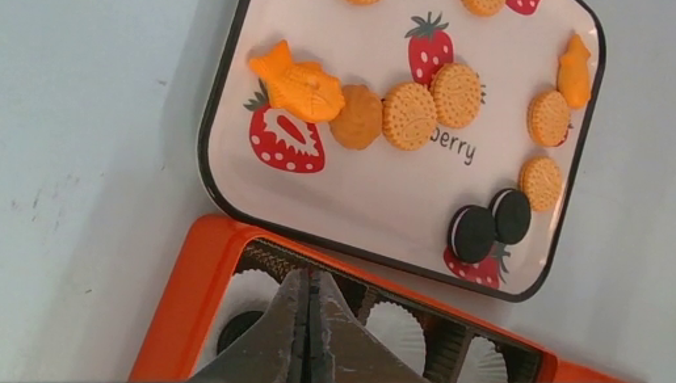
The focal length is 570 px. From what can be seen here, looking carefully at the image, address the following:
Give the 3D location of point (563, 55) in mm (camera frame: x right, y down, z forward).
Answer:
(197, -118, 506)

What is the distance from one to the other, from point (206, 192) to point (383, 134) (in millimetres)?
141

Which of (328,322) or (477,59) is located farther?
(477,59)

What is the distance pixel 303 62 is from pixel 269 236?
11.6cm

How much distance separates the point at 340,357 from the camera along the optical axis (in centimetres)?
8.6

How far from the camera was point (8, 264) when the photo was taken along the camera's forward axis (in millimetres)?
265

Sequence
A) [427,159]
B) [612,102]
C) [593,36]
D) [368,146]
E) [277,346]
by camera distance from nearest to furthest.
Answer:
[277,346]
[368,146]
[427,159]
[593,36]
[612,102]

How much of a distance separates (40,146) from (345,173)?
0.614 feet

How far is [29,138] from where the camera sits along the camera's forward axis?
0.266 m

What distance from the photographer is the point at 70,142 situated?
27.7 centimetres

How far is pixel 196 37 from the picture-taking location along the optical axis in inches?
12.23

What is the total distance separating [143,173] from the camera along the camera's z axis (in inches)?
11.83

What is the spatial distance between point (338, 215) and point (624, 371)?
0.474m

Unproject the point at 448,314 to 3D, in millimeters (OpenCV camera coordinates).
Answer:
(74, 84, 383)

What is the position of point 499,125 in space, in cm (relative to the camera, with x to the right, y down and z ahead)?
(13.1, -5.4, 46.8)

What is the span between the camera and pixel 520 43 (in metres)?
0.474

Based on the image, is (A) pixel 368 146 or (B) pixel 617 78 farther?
(B) pixel 617 78

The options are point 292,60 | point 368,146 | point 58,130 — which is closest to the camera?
point 58,130

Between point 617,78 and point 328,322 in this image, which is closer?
point 328,322

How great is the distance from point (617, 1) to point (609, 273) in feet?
0.905

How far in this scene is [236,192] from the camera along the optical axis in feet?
1.089

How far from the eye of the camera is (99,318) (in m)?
0.293

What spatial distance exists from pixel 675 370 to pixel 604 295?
0.237 metres
